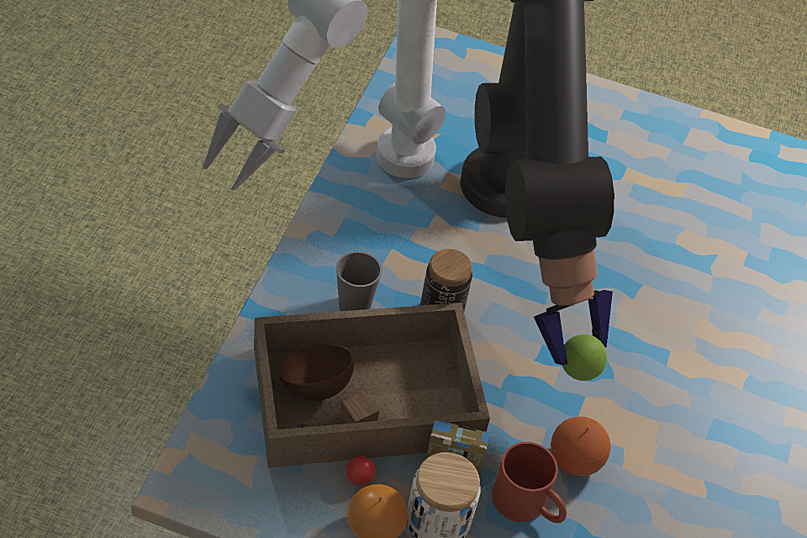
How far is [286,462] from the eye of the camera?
1.75 m

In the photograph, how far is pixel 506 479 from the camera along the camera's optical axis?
66.38 inches

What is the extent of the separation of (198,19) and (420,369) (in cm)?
193.3

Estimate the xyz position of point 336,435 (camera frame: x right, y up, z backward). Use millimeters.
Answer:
(-89, -222, -1718)

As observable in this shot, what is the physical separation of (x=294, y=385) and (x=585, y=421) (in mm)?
402

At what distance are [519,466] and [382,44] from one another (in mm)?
1990

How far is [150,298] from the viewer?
290.5cm

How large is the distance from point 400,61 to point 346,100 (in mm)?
1442

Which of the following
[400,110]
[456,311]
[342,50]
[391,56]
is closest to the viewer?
[456,311]

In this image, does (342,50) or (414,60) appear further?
(342,50)

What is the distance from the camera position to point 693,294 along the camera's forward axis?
79.81 inches

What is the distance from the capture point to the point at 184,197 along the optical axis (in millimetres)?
3109

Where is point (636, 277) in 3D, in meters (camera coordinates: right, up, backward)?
(0.369, -0.014, -2.037)

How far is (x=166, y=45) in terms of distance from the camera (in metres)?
3.44

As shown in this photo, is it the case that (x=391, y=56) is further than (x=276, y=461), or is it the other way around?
(x=391, y=56)

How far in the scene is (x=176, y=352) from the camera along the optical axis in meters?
2.82

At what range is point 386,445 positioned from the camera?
1758 millimetres
